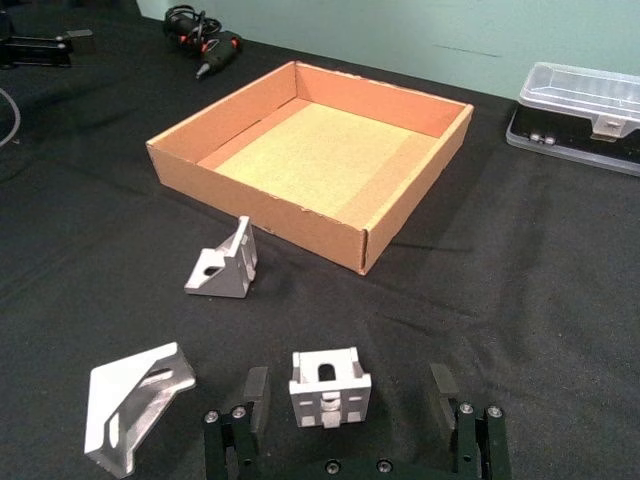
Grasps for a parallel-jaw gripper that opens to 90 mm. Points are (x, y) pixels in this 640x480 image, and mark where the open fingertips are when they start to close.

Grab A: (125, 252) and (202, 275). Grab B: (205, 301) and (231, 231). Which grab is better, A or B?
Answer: B

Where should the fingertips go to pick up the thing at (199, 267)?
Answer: [[190, 255], [276, 274]]

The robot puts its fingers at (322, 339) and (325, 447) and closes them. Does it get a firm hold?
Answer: Yes

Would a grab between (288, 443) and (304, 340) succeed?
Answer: Yes

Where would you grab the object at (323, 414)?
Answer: [[271, 388], [383, 385]]

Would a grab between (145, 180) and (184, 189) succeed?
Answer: No

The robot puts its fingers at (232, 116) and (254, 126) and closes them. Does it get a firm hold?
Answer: Yes

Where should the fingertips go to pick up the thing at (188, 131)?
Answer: [[390, 186], [446, 203]]

